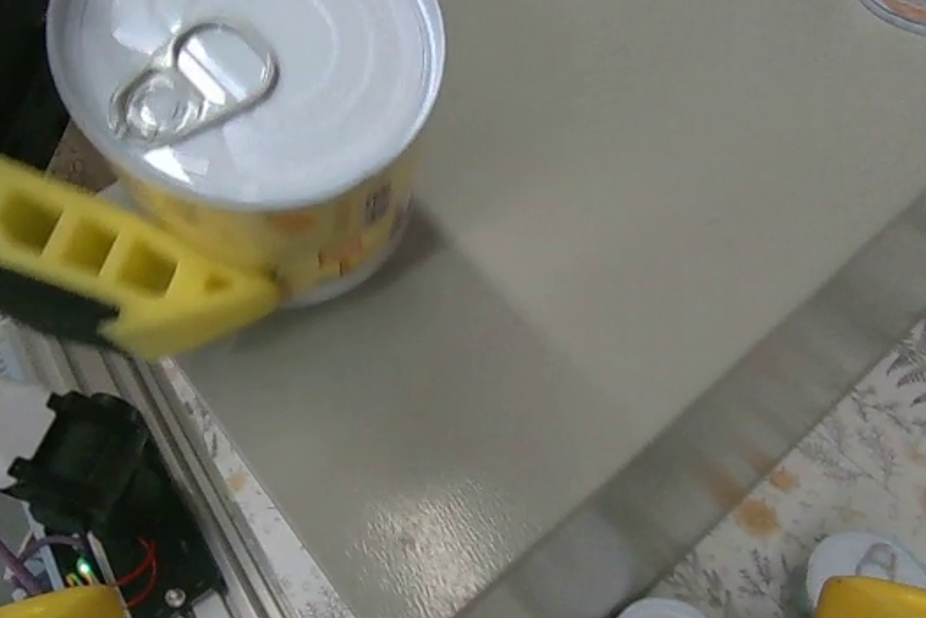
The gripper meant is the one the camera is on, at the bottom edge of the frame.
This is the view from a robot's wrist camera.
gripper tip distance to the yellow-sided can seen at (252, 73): 10.7 centimeters.
